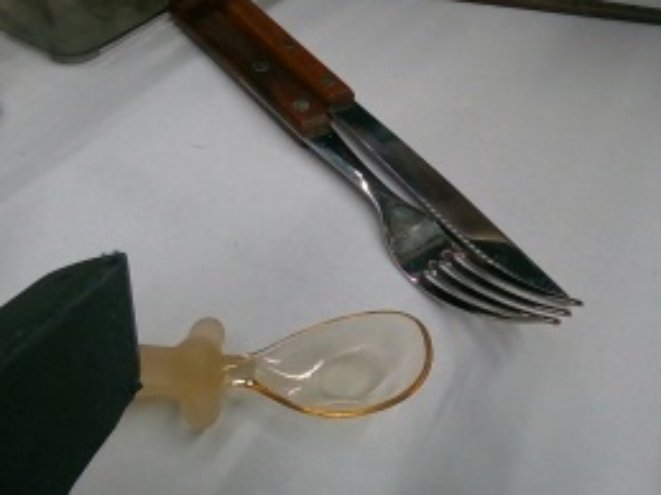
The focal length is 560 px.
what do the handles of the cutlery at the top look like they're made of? they look like brown wood with metal rivets.
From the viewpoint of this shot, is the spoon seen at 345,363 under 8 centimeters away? nope
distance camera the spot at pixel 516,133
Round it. 22 centimeters, roughly.
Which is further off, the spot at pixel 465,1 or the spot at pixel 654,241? The spot at pixel 465,1 is the more distant one.
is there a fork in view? yes, there is
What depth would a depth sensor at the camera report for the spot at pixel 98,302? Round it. Somewhere near 8 centimeters.
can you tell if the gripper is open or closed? not for sure, since only a dark piece at the left edge shows and that isn't enough to tell.
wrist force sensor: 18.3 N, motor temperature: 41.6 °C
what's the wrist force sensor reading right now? the wrist force sensor reads 18.3 N.
